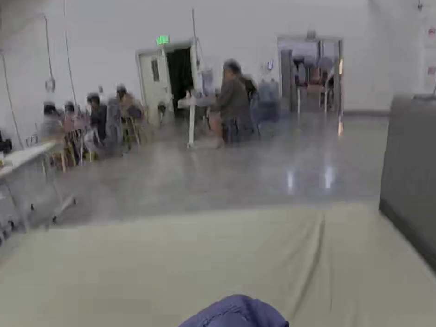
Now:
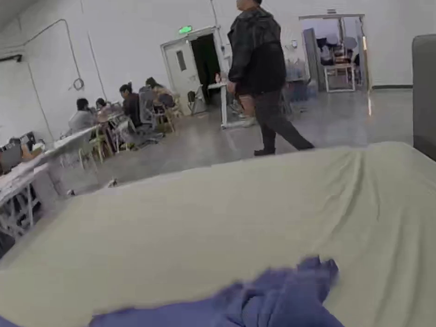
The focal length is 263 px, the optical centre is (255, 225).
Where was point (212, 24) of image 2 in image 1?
[190, 36]
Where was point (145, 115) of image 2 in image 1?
[112, 128]
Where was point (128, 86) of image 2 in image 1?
[97, 97]
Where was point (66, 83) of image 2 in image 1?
[38, 81]
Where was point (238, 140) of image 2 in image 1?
[203, 161]
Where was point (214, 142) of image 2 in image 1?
[179, 161]
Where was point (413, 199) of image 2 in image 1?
[369, 289]
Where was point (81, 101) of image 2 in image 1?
[49, 107]
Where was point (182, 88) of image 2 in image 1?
[153, 99]
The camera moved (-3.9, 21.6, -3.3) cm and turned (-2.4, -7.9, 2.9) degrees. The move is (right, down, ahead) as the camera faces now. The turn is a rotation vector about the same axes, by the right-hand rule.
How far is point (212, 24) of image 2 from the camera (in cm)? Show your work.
Same point in image 1: (190, 36)
Lens distortion: too large to triangulate
Depth by eye ~ 518.1 cm
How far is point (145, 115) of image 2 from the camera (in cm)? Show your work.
Same point in image 1: (112, 128)
Lens distortion: too large to triangulate
Depth by eye ~ 403.9 cm
